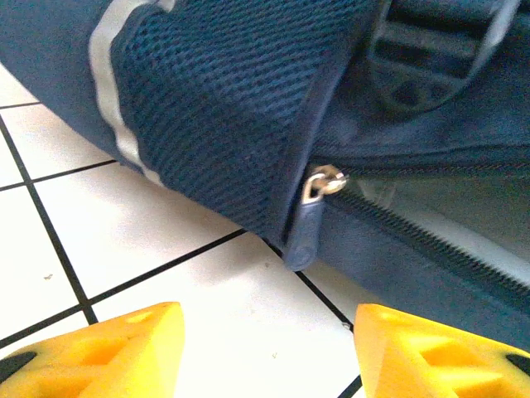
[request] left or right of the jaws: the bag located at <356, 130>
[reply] Right
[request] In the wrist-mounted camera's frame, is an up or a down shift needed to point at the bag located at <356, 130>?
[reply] Up
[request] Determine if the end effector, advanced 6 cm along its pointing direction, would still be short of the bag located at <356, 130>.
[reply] Nope
